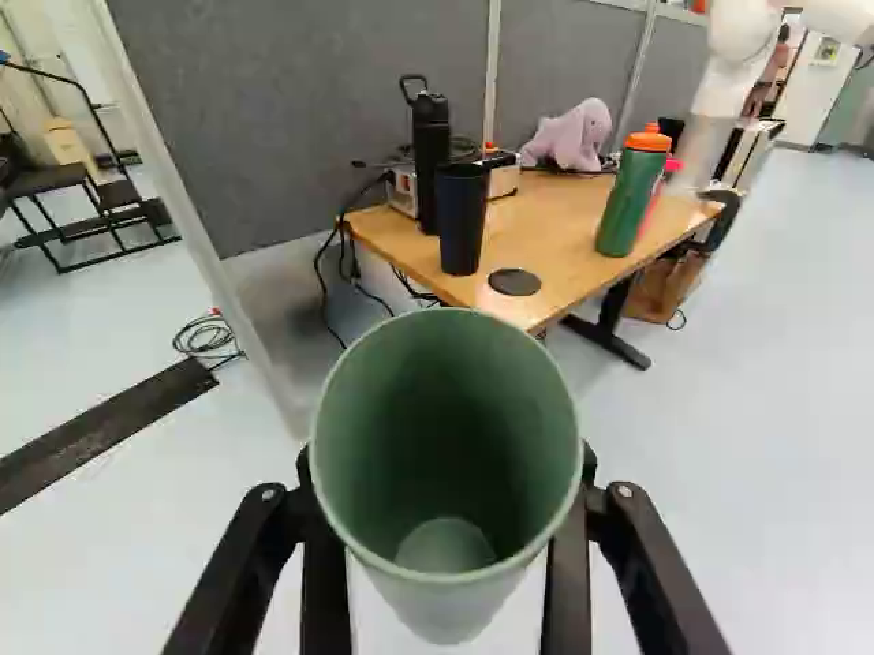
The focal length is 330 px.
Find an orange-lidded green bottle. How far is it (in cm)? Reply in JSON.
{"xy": [632, 198], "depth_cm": 55.8}
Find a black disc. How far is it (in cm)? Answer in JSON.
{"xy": [515, 283], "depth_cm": 55.5}
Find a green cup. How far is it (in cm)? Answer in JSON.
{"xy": [445, 449], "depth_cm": 18.5}
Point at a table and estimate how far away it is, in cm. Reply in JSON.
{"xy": [553, 204], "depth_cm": 86.3}
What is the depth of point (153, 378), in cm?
124.7
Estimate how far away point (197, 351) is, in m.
1.358
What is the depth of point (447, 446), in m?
0.183
